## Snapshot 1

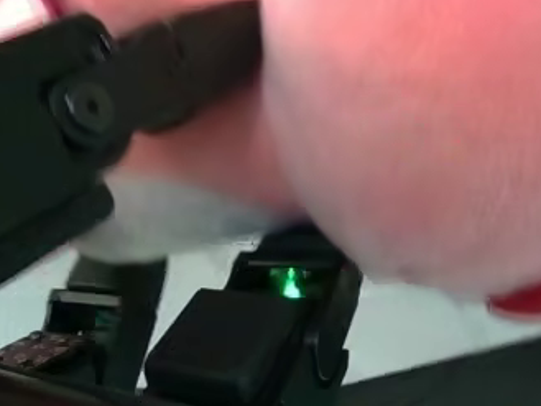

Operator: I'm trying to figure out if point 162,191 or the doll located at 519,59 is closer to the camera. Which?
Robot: The doll located at 519,59.
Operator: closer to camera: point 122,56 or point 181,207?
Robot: Point 122,56.
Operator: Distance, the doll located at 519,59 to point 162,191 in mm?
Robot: 61 mm.
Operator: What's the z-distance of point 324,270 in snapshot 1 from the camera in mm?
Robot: 119 mm.
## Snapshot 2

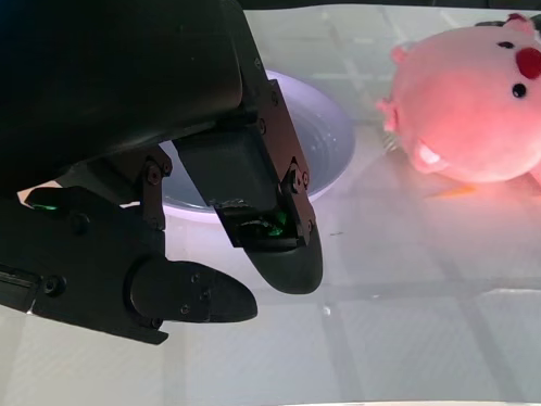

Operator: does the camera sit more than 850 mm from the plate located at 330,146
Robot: No.
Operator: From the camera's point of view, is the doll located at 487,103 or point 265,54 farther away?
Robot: Point 265,54.
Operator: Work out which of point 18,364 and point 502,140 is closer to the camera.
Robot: Point 18,364.
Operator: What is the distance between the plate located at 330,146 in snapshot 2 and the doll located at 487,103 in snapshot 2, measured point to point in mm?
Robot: 111 mm.
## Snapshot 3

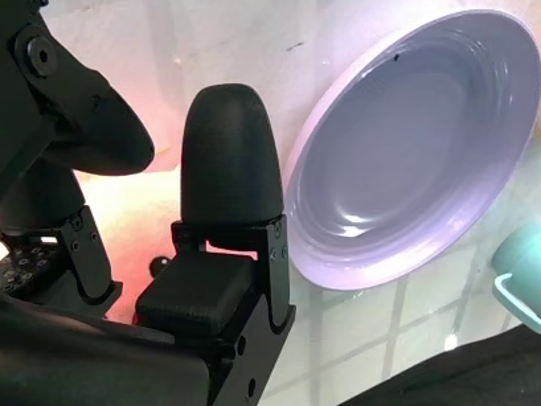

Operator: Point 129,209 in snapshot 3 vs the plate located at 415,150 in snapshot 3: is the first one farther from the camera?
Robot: No.
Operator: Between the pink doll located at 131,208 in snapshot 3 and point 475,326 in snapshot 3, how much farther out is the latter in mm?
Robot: 322 mm.
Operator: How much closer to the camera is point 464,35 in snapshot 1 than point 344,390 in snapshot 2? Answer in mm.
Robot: 135 mm.
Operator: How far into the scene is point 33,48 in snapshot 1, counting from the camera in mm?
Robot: 79 mm.
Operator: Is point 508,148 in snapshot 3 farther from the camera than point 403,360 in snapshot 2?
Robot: Yes.
